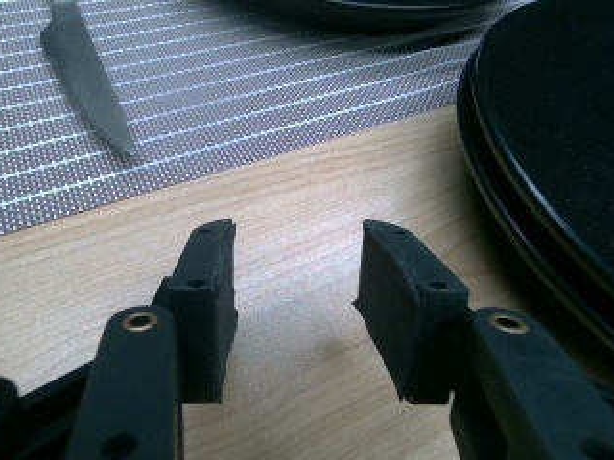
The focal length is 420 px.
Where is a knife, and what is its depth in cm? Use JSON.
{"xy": [66, 41], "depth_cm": 18.4}
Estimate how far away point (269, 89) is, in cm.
18.1
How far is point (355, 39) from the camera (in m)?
0.212
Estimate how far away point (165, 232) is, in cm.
13.3
